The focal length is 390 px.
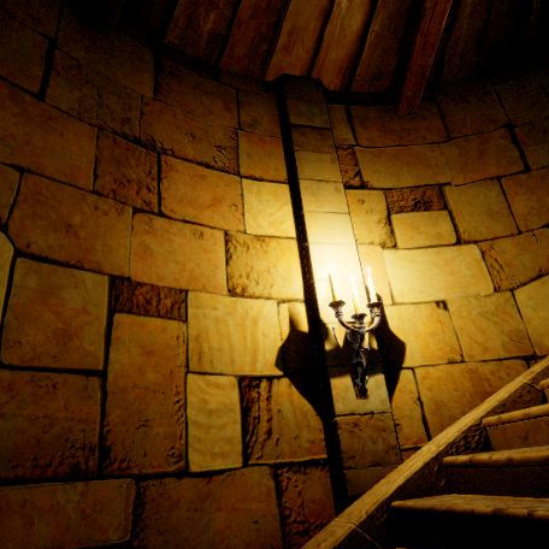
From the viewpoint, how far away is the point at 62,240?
2507 mm

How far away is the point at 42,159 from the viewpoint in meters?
2.66

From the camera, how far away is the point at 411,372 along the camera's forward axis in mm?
3227

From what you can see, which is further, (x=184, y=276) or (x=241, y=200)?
(x=241, y=200)

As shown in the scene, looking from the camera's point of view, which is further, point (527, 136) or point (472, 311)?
point (527, 136)

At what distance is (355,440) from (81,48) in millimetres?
3813

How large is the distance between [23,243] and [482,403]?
11.2 feet

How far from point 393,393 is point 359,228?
5.33 ft

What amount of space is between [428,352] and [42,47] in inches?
154

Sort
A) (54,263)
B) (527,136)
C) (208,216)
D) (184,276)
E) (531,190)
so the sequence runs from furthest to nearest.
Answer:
(527,136)
(531,190)
(208,216)
(184,276)
(54,263)

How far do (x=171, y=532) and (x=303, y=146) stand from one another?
11.5ft

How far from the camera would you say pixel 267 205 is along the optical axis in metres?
3.72

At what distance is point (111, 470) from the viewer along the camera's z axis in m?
2.10

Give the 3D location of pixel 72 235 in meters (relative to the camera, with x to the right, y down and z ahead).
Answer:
(-1.34, -0.25, 2.57)

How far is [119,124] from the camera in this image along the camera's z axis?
3.26 metres

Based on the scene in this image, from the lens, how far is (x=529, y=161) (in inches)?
164

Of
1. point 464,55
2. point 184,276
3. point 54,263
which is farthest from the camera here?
point 464,55

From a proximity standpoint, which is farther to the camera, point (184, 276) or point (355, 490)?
point (184, 276)

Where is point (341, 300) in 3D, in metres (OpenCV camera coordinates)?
(0.52, 0.21, 2.99)

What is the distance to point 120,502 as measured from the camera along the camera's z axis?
2.06 metres

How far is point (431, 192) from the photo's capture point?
165 inches

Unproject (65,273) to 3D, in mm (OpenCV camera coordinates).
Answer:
(-1319, 7, 2425)

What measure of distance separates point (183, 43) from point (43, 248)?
9.25 ft
